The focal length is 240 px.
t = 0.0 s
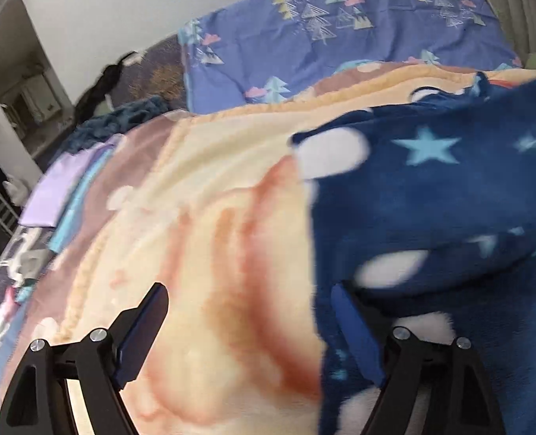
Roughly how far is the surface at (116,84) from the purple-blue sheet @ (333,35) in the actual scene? around 0.946 metres
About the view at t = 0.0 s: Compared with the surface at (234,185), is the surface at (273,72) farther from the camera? yes
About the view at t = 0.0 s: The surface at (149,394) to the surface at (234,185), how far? around 0.216 metres
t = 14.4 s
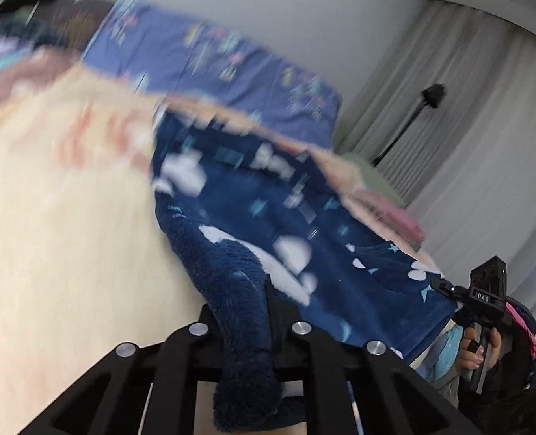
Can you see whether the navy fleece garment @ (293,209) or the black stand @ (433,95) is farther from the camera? the black stand
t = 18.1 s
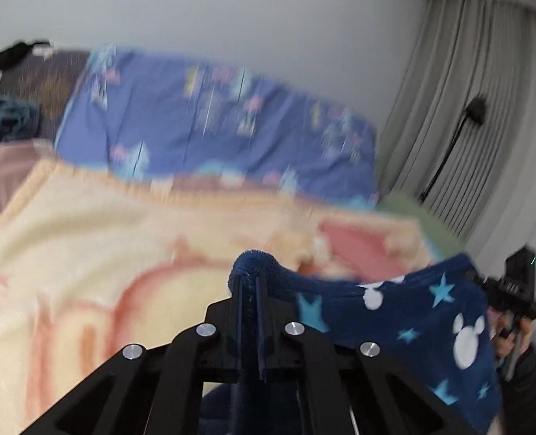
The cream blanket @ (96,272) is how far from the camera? around 0.207 metres
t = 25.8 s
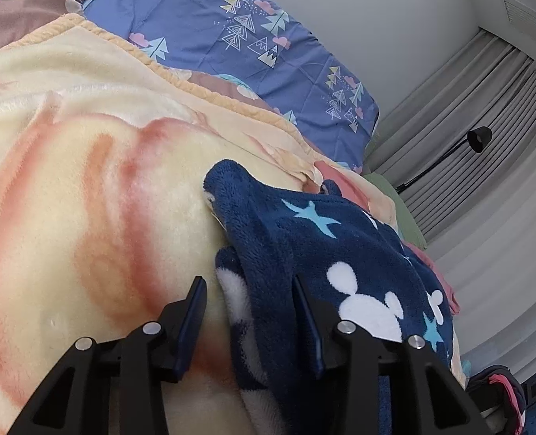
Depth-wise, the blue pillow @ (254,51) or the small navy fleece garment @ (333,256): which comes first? the small navy fleece garment
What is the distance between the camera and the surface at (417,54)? around 1.102 metres
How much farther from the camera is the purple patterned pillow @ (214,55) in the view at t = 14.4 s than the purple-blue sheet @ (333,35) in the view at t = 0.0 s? 0.320 metres
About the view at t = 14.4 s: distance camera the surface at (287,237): around 0.307 metres
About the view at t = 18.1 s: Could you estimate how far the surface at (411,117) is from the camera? around 1.286 metres
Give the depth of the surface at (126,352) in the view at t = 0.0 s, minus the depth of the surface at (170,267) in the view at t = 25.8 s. -0.051 metres
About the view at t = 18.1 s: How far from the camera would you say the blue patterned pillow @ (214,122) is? around 0.845 metres
